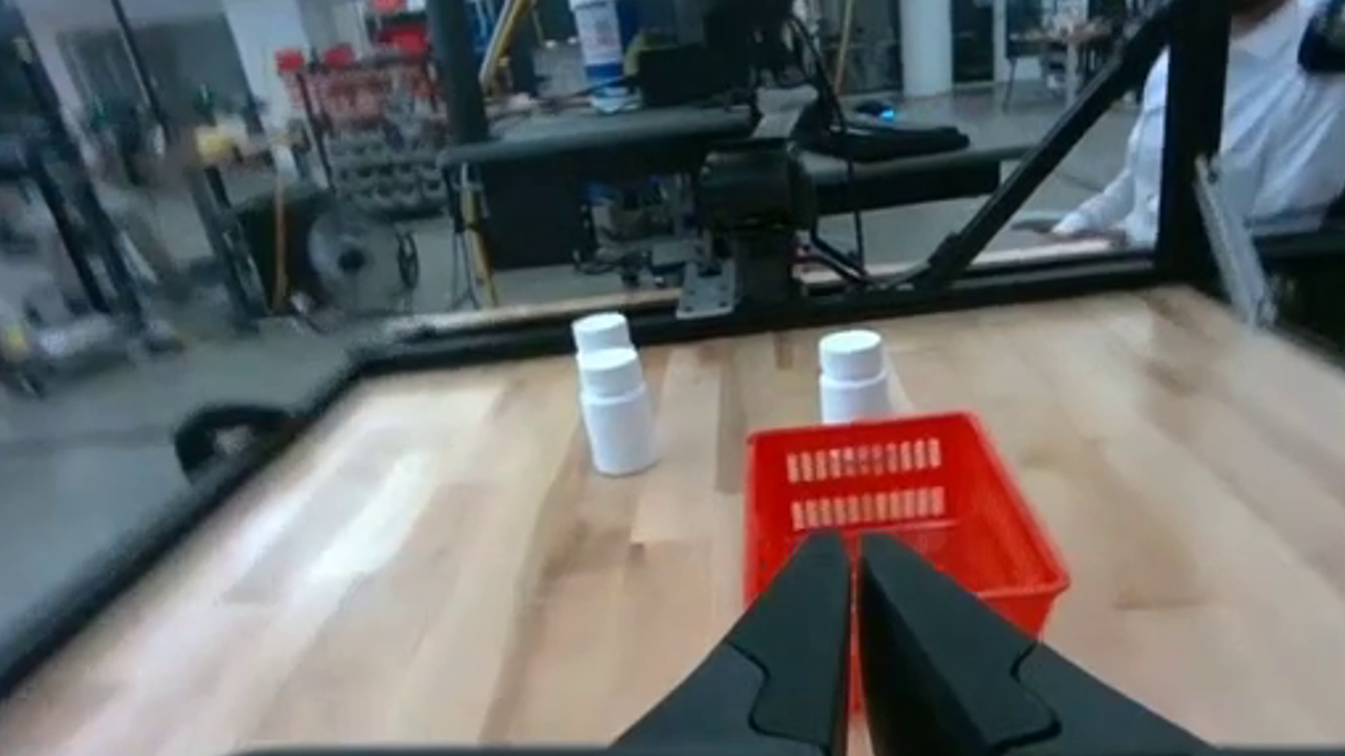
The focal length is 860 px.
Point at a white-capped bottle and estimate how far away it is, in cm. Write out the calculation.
Pixel: (611, 371)
Endpoints: (603, 351), (630, 472)
Size in pixels = √((630 − 603)² + (472 − 351)²) = 124 px
Physical size ≈ 7.7 cm
Depth = focal length × physical size ÷ size in pixels = 860 × 7.7 ÷ 124 = 53.4 cm
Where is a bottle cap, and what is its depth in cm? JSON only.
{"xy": [852, 350], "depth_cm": 48.0}
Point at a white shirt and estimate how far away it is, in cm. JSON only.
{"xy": [1290, 109], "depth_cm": 85.0}
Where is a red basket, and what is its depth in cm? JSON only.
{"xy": [905, 477], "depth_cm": 41.8}
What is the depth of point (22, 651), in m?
0.401
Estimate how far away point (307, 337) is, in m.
3.197
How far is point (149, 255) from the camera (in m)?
3.392
